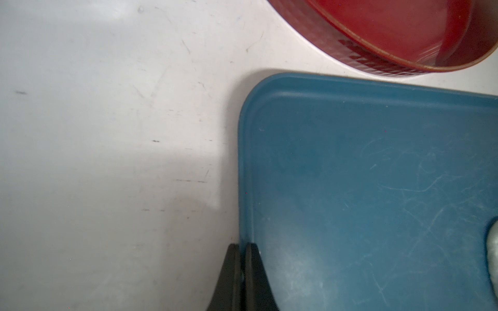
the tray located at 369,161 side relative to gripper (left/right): right
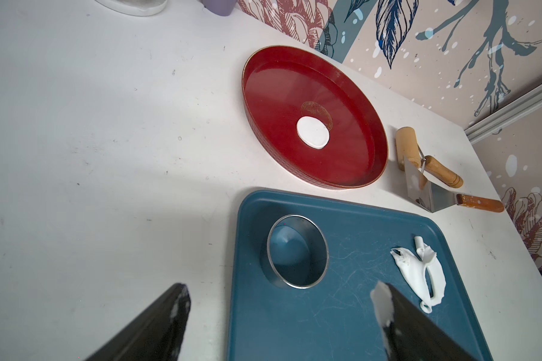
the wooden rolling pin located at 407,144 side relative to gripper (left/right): right
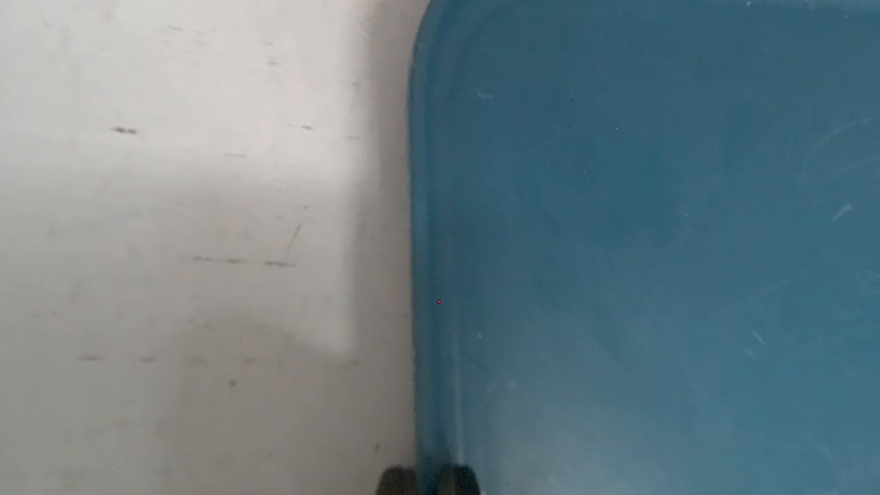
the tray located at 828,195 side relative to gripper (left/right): right
